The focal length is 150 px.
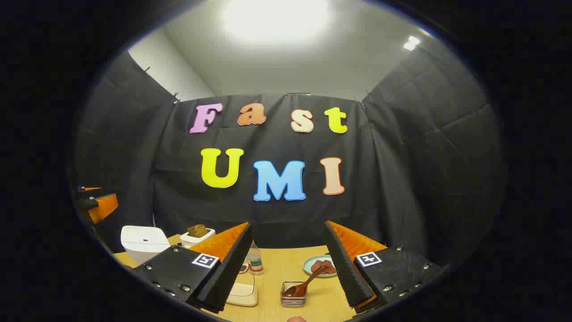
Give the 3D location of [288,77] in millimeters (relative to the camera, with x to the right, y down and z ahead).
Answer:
(40, -1847, 2283)

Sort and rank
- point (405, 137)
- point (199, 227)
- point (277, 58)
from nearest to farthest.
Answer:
point (199, 227)
point (405, 137)
point (277, 58)

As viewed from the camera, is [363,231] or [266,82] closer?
[363,231]

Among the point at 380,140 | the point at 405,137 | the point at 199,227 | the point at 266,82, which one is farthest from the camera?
the point at 266,82

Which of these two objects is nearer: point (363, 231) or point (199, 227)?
point (199, 227)

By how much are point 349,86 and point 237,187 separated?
282.6cm

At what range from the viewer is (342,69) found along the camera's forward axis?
6.181 ft

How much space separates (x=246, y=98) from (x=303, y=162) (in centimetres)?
83.2

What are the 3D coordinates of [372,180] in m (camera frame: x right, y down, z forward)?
(0.661, 0.155, 0.976)

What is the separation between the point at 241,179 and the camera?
3.242 feet

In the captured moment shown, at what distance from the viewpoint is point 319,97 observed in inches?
50.76

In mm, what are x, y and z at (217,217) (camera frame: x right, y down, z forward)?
(-499, 439, 889)

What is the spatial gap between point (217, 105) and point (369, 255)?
141.1 cm

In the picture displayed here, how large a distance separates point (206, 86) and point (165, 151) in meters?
2.410

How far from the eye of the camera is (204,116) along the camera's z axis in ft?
3.500

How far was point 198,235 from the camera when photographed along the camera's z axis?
51.0cm

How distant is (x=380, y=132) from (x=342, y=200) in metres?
0.738

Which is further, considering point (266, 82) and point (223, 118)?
point (266, 82)

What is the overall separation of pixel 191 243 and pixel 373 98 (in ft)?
6.200

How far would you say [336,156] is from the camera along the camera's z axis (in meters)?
1.086

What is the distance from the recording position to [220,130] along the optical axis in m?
1.055

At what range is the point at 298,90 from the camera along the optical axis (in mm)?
2654

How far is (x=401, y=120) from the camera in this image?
31.74 inches
